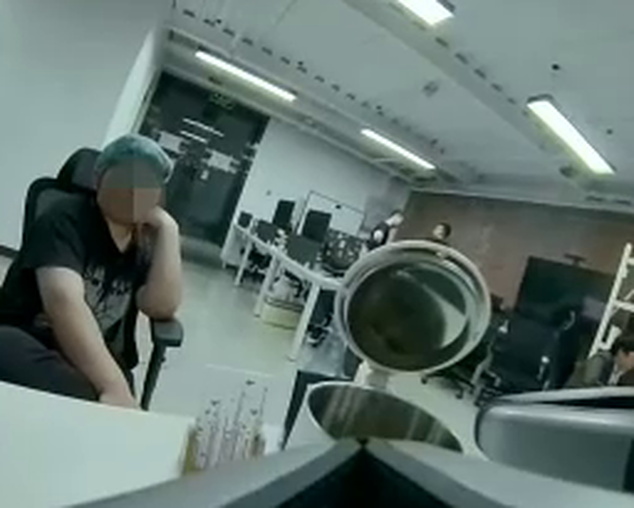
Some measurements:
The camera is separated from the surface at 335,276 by three hundred thirty-four centimetres.
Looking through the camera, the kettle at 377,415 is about thirty centimetres away.
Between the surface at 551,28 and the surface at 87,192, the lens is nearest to the surface at 87,192.
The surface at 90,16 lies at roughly two hundred seventy-four centimetres from the camera.
